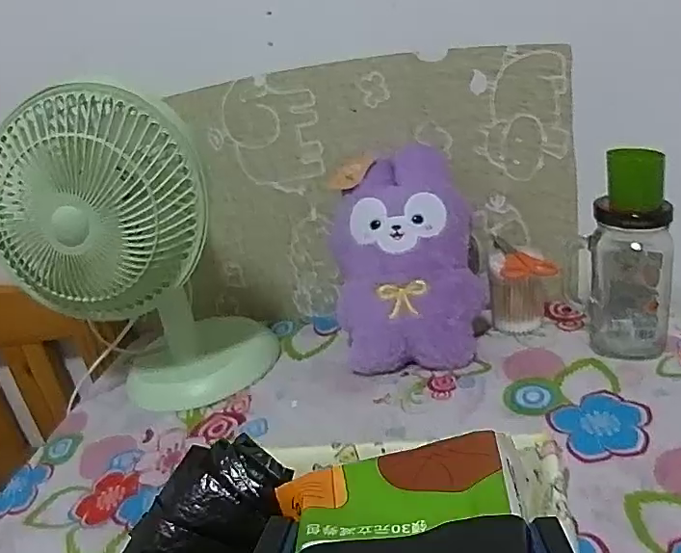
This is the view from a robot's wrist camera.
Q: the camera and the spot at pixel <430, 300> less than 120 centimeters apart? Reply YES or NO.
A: YES.
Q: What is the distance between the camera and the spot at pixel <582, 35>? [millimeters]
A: 527 millimeters.
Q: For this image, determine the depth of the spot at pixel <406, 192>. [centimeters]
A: 56.1 centimeters.
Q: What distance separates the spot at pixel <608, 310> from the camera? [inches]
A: 18.9 inches.
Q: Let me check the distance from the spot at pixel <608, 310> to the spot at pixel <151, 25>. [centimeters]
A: 55.7 centimeters.
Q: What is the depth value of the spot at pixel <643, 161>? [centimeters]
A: 43.4 centimeters.
